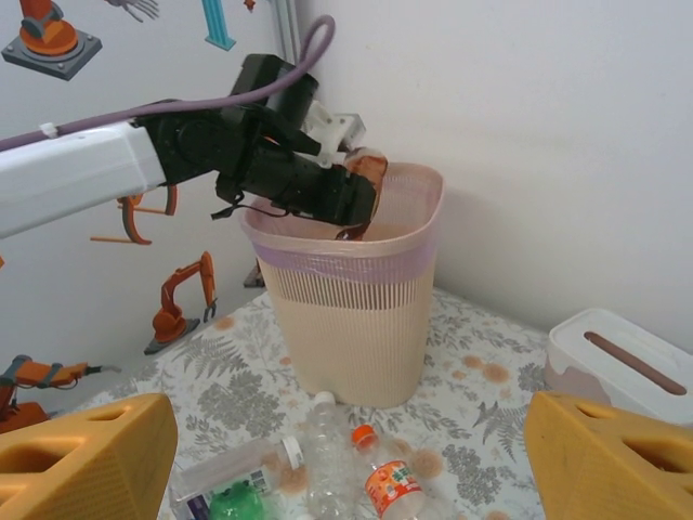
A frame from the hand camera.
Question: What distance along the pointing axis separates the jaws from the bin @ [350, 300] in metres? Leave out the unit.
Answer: 0.371

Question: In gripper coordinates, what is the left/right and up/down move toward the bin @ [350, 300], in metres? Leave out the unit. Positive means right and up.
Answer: [0.002, -0.201]

